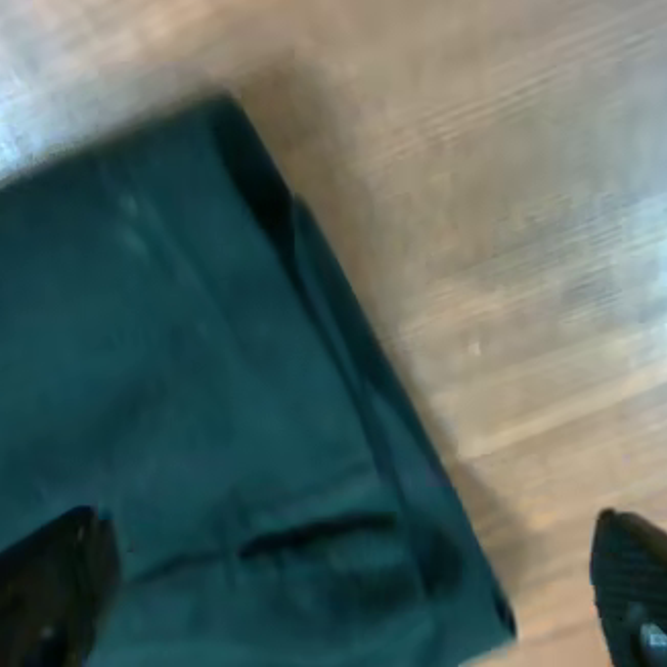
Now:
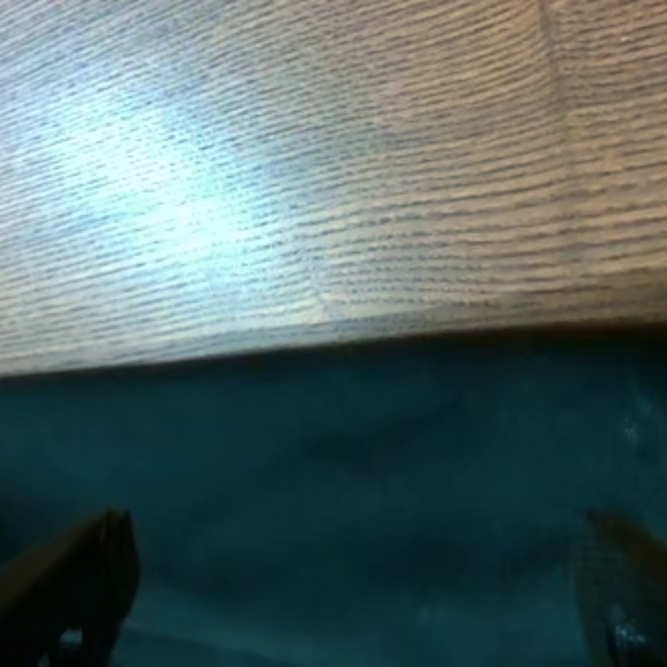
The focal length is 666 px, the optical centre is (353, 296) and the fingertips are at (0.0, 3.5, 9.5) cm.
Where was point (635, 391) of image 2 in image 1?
[115, 192]
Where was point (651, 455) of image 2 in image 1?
[165, 258]
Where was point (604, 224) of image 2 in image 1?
[42, 7]
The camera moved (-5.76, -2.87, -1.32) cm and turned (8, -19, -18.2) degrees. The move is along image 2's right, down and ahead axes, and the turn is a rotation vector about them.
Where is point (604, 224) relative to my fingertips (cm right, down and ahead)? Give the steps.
Same point in image 1: (42, 7)
Lens distortion: small
Corrected for the turn = (42, 7) rotated by (-8, 19, 18.2) degrees = (365, 87)
Disparity in x = 365 - 604 = -239 px
Pixels from centre = 365 - 353 = 12 px
Depth = (focal length * move right - pixels from centre * move ahead) / disparity = (666 * (-5.76) - 12 * (-1.32)) / (-239) = (-3836.16 - (-15.84)) / (-239) = -3820.32 / (-239) = 16.0 cm
Right of the camera = (x - centre x) * depth / focal length = (604 - 353) * 16.0 / 666 = 6.0 cm
Down from the camera = (y - centre y) * depth / focal length = (224 - 296) * 16.0 / 666 = -1.7 cm
Offset = (right, down, depth) - fingertips = (6.0, -1.7, 16.0) - (0.0, 3.5, 9.5) = (6.0, -5.2, 6.5) cm
If I closed now, would that point be between the fingertips? no
